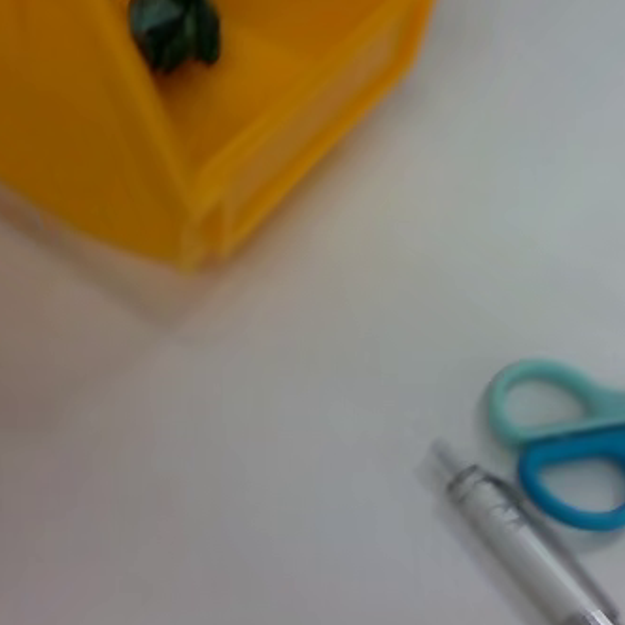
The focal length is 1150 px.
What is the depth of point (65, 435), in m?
0.308
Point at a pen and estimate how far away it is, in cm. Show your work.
Location: (527, 548)
Edges: (507, 570), (552, 532)
Size in pixels = sqrt((552 - 507)^2 + (570 - 532)^2) = 59 px
Real size: about 1.5 cm
Distance = focal length * real size / size in pixels = 1150 * 1.5 / 59 = 29.2 cm
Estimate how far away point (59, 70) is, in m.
0.288
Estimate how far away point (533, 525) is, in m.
0.295
